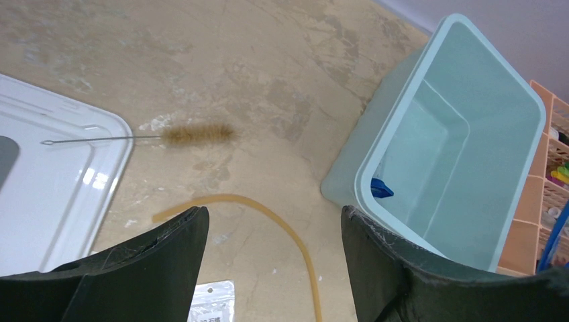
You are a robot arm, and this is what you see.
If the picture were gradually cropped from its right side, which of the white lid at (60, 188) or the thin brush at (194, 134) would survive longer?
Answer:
The white lid.
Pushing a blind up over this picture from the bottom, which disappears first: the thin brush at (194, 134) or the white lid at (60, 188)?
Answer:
The white lid.
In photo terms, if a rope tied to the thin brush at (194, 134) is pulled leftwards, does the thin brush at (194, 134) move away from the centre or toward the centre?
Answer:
Away from the centre.
